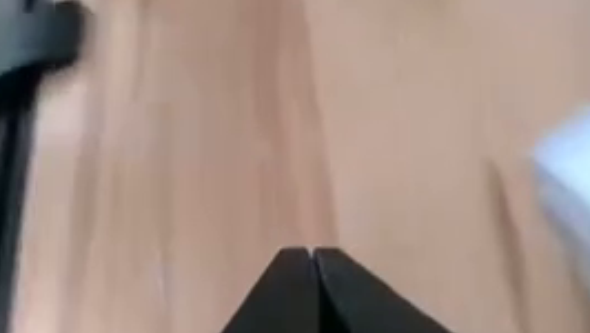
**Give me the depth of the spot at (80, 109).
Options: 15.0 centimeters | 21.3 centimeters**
21.3 centimeters

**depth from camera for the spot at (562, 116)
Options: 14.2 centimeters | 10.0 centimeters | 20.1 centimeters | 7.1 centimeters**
14.2 centimeters

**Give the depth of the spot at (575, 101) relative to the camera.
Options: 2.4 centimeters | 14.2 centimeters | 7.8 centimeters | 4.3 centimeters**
14.2 centimeters

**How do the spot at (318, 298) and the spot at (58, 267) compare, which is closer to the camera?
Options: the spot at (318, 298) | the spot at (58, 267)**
the spot at (318, 298)

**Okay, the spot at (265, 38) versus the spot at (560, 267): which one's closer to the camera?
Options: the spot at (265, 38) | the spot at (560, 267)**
the spot at (560, 267)

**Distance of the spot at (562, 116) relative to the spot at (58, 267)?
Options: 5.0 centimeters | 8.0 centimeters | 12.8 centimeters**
12.8 centimeters

